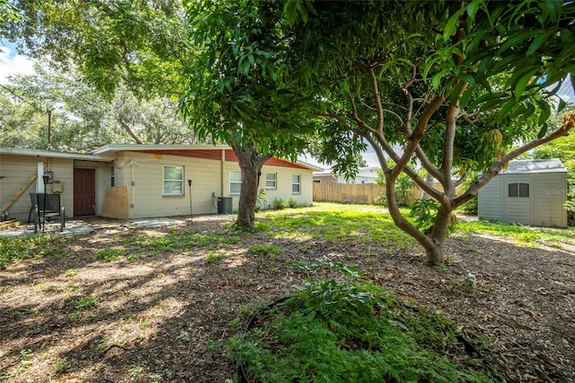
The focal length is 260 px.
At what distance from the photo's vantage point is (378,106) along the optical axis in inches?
124

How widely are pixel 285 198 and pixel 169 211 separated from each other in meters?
6.15

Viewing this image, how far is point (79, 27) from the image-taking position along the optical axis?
667 centimetres

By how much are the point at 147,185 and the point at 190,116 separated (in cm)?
842

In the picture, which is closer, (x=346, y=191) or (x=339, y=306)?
(x=339, y=306)

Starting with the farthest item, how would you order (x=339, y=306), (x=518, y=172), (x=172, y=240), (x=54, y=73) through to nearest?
(x=54, y=73)
(x=518, y=172)
(x=172, y=240)
(x=339, y=306)

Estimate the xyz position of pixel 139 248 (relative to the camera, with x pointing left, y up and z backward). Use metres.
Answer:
(2.95, -1.14, -5.25)

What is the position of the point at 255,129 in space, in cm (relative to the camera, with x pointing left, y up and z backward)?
(28, 54, -230)

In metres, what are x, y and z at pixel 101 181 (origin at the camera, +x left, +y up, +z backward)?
(7.23, 0.40, -10.25)

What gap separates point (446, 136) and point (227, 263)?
3701 mm

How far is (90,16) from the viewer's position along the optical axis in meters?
6.77

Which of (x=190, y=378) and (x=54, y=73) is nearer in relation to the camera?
(x=190, y=378)

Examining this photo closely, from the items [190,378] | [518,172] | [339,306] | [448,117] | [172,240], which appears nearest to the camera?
[190,378]

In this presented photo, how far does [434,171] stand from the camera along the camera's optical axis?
12.1 feet

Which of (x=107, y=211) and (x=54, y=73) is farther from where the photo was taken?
(x=54, y=73)

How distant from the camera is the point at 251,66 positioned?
1993 mm

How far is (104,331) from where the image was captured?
2369 millimetres

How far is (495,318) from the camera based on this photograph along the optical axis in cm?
260

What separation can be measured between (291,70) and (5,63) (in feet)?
42.3

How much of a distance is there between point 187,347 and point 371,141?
3343 mm

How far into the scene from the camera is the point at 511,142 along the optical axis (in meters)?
3.94

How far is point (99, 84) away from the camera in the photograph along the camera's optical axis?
6949 mm

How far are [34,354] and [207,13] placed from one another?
3.16 m
